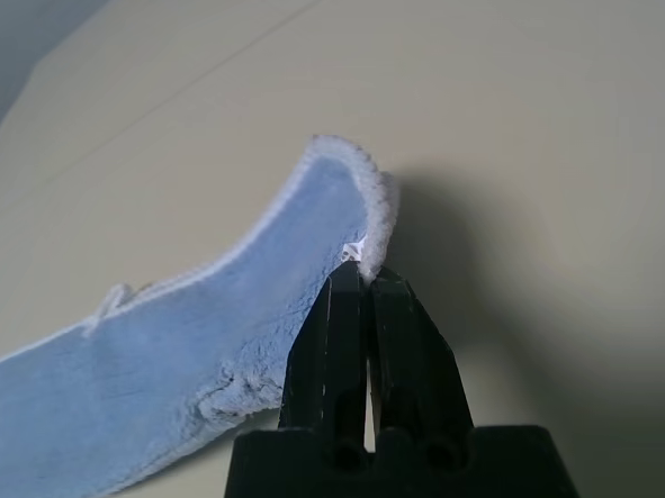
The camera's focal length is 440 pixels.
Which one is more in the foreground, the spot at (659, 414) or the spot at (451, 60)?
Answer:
The spot at (659, 414).
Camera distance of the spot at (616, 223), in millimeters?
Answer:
163 millimetres.
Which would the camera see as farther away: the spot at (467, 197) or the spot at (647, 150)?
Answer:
The spot at (467, 197).
